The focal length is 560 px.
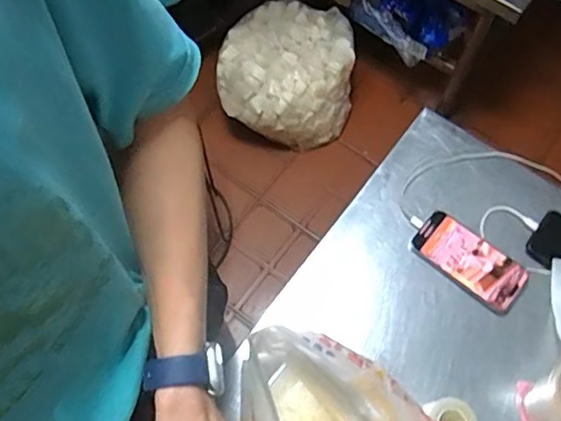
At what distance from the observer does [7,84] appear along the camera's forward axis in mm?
263

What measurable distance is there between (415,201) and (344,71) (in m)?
0.842

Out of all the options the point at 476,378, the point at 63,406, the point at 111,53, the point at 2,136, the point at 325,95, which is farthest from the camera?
the point at 325,95

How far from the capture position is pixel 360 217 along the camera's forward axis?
0.747 metres

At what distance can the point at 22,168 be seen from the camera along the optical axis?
27.8 centimetres

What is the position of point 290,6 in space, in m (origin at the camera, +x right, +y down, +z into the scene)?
(0.028, -0.555, 1.525)

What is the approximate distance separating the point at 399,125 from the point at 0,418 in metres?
1.494

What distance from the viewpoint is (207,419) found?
39.6 cm

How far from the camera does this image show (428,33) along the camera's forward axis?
146.7 centimetres

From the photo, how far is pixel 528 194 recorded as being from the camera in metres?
0.751

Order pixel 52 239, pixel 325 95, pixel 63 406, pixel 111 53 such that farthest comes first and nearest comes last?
1. pixel 325 95
2. pixel 63 406
3. pixel 111 53
4. pixel 52 239

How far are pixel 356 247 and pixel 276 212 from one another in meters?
0.836

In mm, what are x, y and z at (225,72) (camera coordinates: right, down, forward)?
(-147, -367, 1493)

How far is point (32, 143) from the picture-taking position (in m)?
0.286

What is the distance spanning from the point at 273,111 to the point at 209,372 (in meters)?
1.158

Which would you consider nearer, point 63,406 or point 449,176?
point 63,406

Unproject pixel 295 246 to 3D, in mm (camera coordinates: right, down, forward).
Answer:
(43, 99, 1535)

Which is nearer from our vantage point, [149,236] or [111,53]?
[111,53]

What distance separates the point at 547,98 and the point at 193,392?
1.725 m

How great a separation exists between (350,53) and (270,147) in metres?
0.341

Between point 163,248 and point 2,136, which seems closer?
point 2,136

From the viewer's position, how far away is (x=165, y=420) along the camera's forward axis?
38.4cm

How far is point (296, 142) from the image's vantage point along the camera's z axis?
1.618 metres
